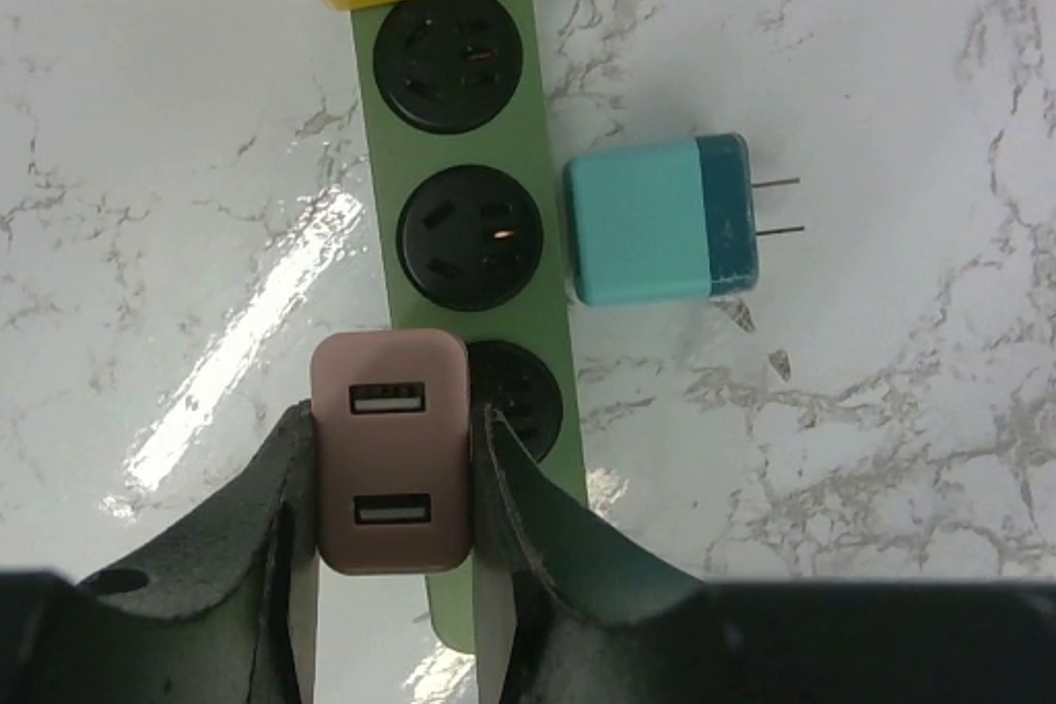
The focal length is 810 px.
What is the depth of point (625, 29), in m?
0.225
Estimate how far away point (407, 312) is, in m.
0.208
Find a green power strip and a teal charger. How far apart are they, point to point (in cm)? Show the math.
Green power strip: at (510, 143), depth ≈ 20.3 cm
Teal charger: at (661, 215), depth ≈ 20.4 cm
Offset in the image plane ≈ 4.2 cm
Depth offset = 20.4 − 20.3 = 0.1 cm
Distance = √(offset in the image plane² + depth offset²) = √(4.2² + 0.1²) = 4.2 cm
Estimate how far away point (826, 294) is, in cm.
23.0
